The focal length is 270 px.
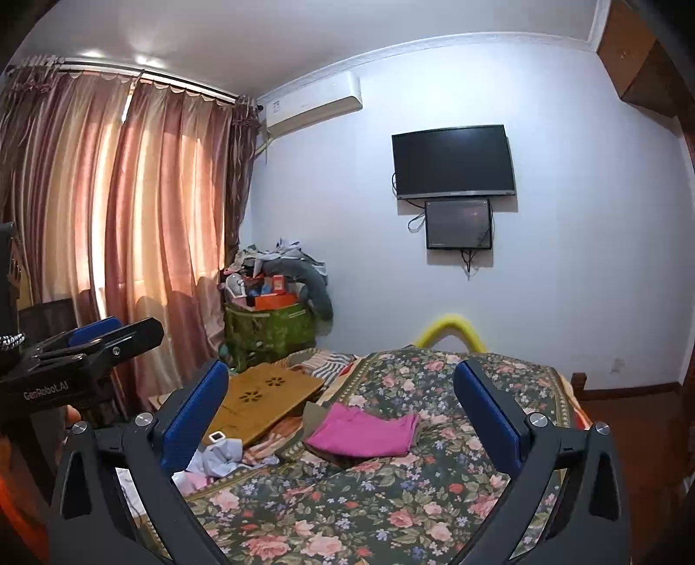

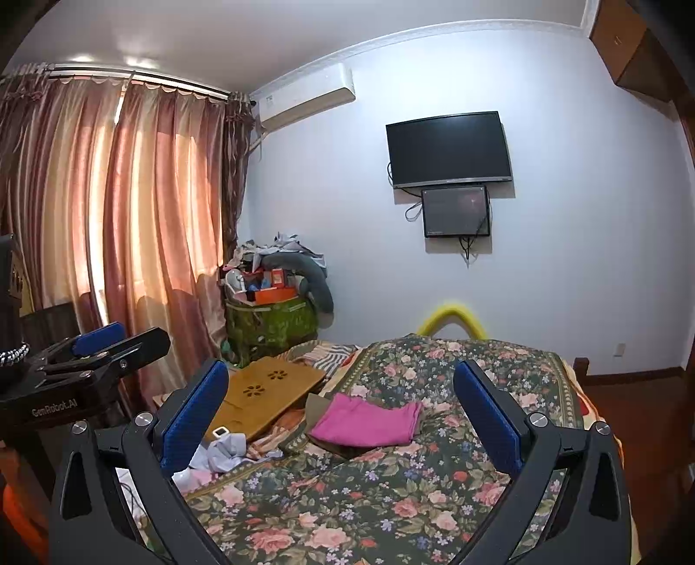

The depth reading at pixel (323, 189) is 189 cm.
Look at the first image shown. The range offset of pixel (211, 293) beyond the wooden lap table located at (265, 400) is 103 cm.
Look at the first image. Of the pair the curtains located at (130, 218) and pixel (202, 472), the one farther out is the curtains located at (130, 218).
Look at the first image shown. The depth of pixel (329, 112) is 173 cm.
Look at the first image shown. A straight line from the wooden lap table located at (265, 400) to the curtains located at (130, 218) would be 143 cm long.
